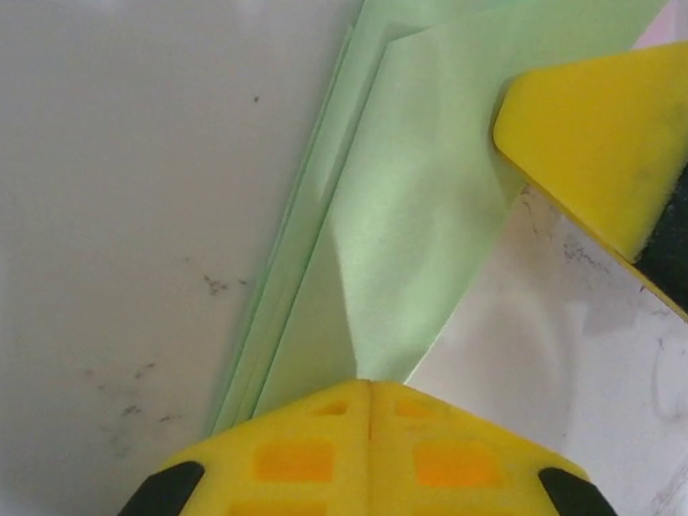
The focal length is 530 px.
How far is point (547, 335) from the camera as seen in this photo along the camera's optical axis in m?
0.136

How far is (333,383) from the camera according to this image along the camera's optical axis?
0.296 ft

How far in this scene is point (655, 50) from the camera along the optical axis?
77 mm

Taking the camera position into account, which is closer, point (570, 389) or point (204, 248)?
point (204, 248)

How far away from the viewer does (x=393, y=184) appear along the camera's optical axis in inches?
3.57

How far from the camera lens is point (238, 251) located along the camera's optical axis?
7.5 centimetres

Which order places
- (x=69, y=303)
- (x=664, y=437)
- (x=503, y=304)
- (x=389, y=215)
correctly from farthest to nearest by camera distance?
(x=664, y=437) → (x=503, y=304) → (x=389, y=215) → (x=69, y=303)

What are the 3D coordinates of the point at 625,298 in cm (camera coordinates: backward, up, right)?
(-16.4, -1.3, 9.0)

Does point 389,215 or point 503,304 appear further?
point 503,304

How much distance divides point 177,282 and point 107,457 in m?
0.024

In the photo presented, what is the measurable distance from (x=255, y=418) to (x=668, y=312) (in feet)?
0.580

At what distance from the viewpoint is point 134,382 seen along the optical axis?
0.069 meters

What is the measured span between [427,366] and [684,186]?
5.6cm

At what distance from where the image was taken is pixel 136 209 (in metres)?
0.065

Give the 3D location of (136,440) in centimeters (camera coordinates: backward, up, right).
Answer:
(-7.0, -2.4, -2.7)

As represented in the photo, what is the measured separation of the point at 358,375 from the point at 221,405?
26 millimetres

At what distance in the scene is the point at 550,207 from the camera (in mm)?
126
